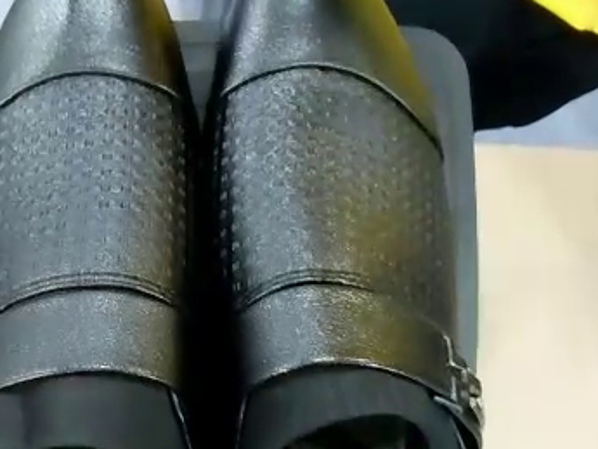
The vector from point (299, 363) to the shoes at (75, 207) has a length of 0.07m.
The vector from point (500, 441) to point (58, 269) has a length of 0.27m.
The vector from point (578, 356) to point (25, 182) has a length of 0.32m.
The vector from point (484, 189) to point (491, 158) has a length of 0.02m.
From the lens, point (25, 182) is about 0.15m away.
The depth of the shoes at (75, 207) is 0.15m.
